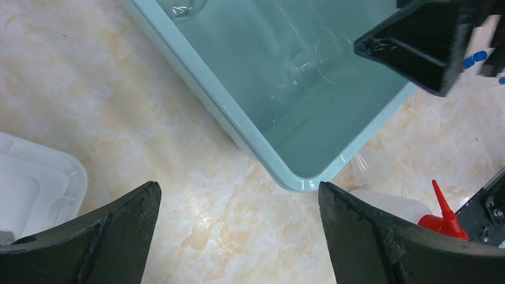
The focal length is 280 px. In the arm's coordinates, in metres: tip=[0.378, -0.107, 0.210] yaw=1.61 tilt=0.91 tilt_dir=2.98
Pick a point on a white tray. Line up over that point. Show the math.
White tray: at (25, 180)
Going straight down, the gripper lands at: (198, 171)
Gap right in the image ≈ -0.177 m
Gap up in the image ≈ -0.007 m
Image right, in the arm's axes = (cos(yaw), sin(yaw)) = (cos(1.61), sin(1.61)) = (-0.039, 0.999)
Image up, in the arm's axes = (-sin(yaw), cos(yaw)) = (-0.999, -0.039)
Move = gap right * image right + gap up * image up = -0.177 * (-0.039, 0.999) + (-0.007) * (-0.999, -0.039) = (0.014, -0.177) m
Target = tip + move = (0.378, -0.107) + (0.014, -0.177) = (0.392, -0.284) m
Length of the move = sqrt(0.014^2 + (-0.177)^2) = 0.178 m
Lined up before moving (within 0.02 m)? 0.178 >= 0.02, so no
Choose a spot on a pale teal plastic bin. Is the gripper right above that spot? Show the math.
Pale teal plastic bin: at (300, 119)
Going straight down, the gripper lands at: (198, 171)
Gap right in the image ≈ 0.118 m
Gap up in the image ≈ 0.062 m
Image right, in the arm's axes = (cos(yaw), sin(yaw)) = (cos(1.61), sin(1.61)) = (-0.039, 0.999)
Image up, in the arm's axes = (-sin(yaw), cos(yaw)) = (-0.999, -0.039)
Move = gap right * image right + gap up * image up = 0.118 * (-0.039, 0.999) + 0.062 * (-0.999, -0.039) = (-0.067, 0.115) m
Target = tip + move = (0.378, -0.107) + (-0.067, 0.115) = (0.311, 0.008) m
Length of the move = sqrt((-0.067)^2 + 0.115^2) = 0.133 m
Lined up (within 0.02 m)? 0.133 >= 0.02, so no
